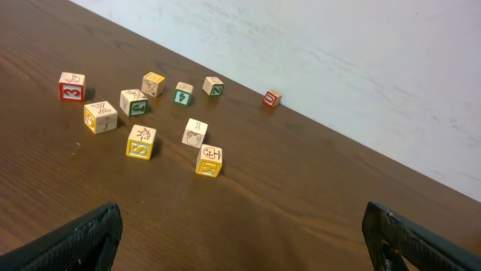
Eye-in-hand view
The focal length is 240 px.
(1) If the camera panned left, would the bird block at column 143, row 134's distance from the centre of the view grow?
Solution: No.
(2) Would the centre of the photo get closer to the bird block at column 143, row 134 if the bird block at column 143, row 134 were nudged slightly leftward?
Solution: No.
